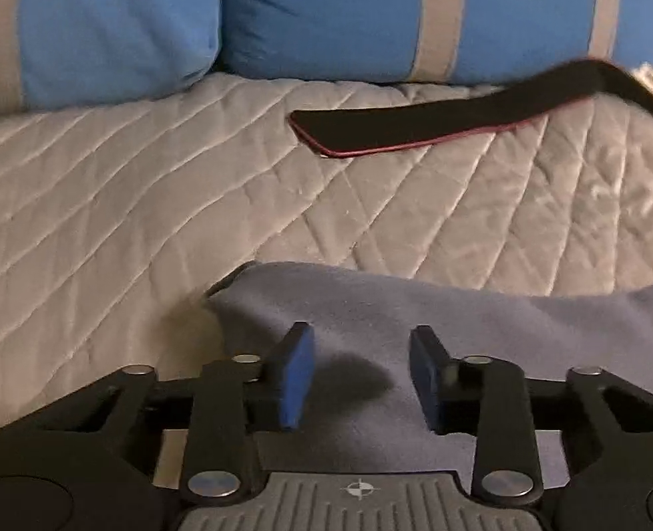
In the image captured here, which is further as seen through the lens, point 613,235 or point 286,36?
point 286,36

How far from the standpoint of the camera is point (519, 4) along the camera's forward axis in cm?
41.7

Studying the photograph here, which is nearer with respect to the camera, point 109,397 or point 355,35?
point 109,397

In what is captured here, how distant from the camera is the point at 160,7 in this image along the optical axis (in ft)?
1.125

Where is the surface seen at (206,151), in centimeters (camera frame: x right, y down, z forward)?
(-8.7, -8.0, 34.4)

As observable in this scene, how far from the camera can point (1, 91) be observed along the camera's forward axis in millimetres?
336

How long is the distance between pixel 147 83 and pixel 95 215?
0.144m

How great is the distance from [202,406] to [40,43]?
1.225 ft

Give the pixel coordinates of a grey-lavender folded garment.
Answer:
[497,327]

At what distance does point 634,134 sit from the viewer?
0.423 meters

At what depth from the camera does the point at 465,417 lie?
0.314 ft

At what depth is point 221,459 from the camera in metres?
0.069

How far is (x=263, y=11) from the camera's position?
0.383 m

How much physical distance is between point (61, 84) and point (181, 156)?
140 mm

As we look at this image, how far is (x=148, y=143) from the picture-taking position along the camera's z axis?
0.347m

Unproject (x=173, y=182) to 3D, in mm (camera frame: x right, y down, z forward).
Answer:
(-102, -54, 317)

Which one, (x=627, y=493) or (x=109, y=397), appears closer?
(x=627, y=493)

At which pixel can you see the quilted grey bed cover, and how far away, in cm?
(29, 227), 28.8 cm

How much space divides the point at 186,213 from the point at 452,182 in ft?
0.659
